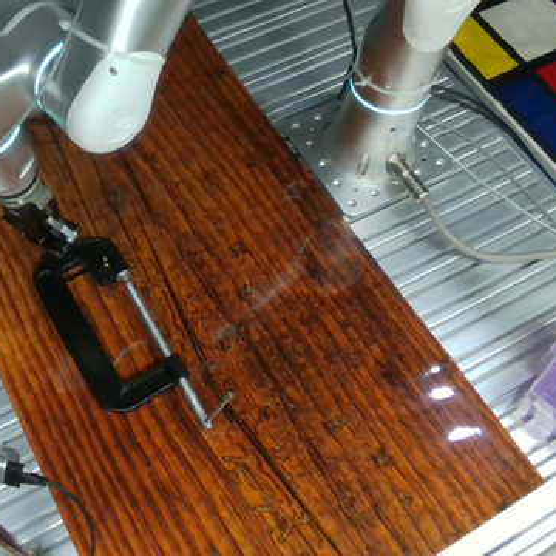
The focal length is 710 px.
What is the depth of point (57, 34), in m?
0.74
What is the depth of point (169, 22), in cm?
68.8
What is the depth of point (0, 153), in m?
0.81
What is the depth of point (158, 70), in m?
0.73
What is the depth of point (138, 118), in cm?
75.1
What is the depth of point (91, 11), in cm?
69.2
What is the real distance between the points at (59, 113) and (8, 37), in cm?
9.4
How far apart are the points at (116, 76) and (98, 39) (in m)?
0.04
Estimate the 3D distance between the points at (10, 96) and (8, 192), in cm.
15.5
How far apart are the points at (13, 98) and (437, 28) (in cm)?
55.9
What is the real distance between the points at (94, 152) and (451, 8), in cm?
50.5
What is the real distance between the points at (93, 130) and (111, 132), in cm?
2.3
